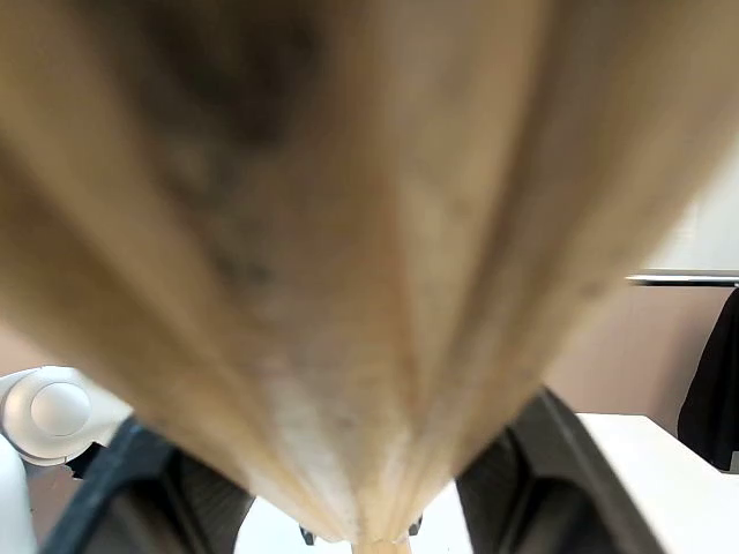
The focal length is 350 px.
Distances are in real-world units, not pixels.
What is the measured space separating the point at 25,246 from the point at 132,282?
0.017 metres

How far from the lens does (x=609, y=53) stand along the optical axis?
4.9cm

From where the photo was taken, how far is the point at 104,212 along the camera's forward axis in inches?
2.05

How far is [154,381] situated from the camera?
1.98 inches

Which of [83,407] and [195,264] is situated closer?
[195,264]

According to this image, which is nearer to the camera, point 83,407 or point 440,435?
point 440,435

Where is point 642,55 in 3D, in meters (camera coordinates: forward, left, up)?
(0.050, -0.041, 0.035)

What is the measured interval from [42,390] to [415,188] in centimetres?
31.8

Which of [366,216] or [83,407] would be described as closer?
[366,216]

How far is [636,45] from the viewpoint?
4.9cm

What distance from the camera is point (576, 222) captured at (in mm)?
54

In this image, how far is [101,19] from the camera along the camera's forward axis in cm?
4.8

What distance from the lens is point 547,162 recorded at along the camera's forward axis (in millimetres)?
51

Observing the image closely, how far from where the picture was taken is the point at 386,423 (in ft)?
0.169

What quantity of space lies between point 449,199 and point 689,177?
0.049 m

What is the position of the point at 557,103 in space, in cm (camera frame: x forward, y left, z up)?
(5.0, -2.8, 2.8)

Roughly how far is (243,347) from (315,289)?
14 millimetres

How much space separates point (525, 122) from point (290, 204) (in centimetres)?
3.6

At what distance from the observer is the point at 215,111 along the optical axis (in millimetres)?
49

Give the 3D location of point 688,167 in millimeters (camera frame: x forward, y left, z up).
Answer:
(62, -58, 23)
